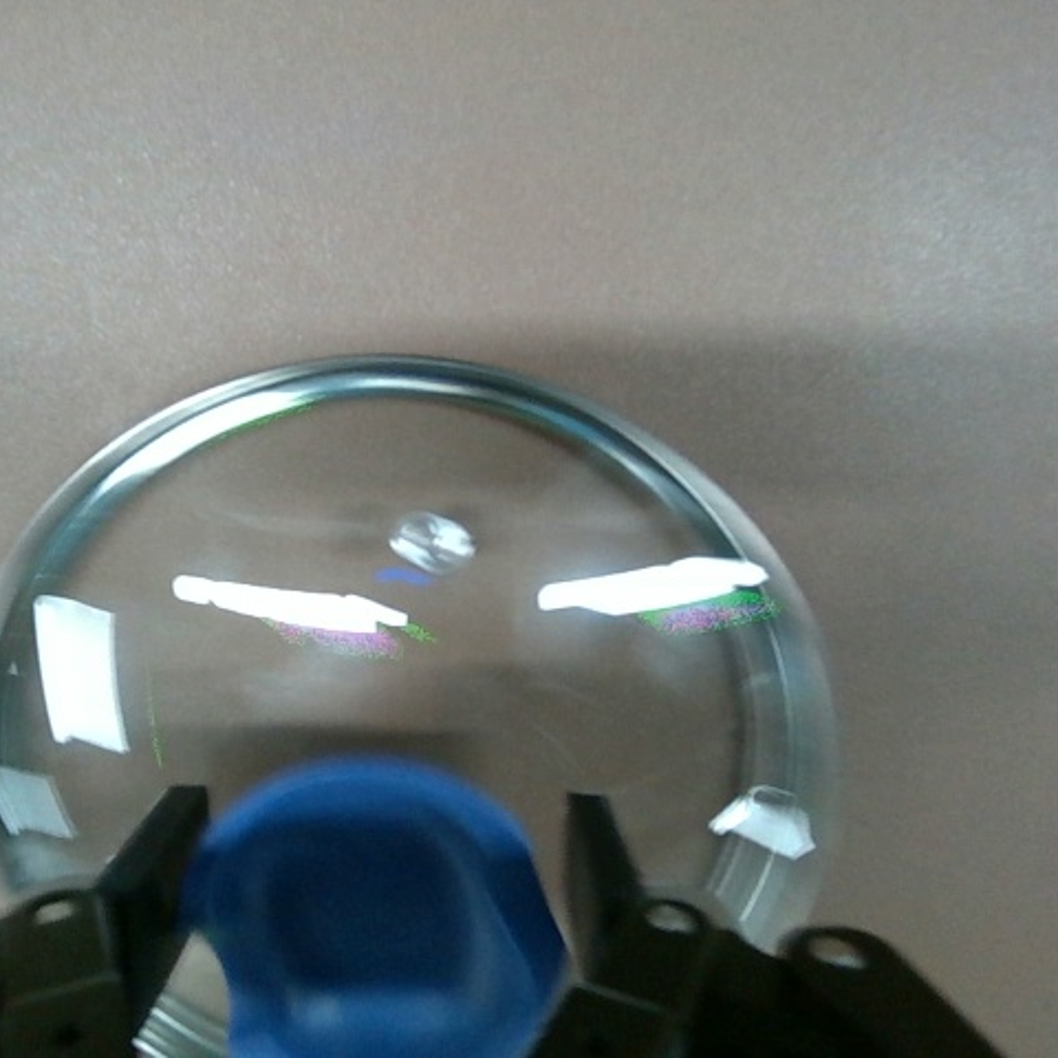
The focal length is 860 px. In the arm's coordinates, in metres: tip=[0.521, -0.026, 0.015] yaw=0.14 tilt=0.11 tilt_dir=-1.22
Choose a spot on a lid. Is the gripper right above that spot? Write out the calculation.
Lid: pixel (393, 660)
Going straight down, the gripper lands at: (387, 861)
Gap right in the picture ≈ 0.002 m
Gap up in the picture ≈ 0.035 m
Picture right, in the arm's axes = (cos(yaw), sin(yaw)) = (cos(0.14), sin(0.14)) = (0.990, 0.140)
Picture up, in the arm's axes = (-sin(yaw), cos(yaw)) = (-0.140, 0.990)
Move = gap right × picture right + gap up × picture up = 0.002 × (0.990, 0.140) + 0.035 × (-0.140, 0.990) = (-0.003, 0.035) m
Target = tip + move = (0.521, -0.026) + (-0.003, 0.035) = (0.518, 0.009) m
Length of the move = √((-0.003)² + 0.035²) = 0.035 m
Lined up (within 0.02 m)? 0.035 ≥ 0.02, so no
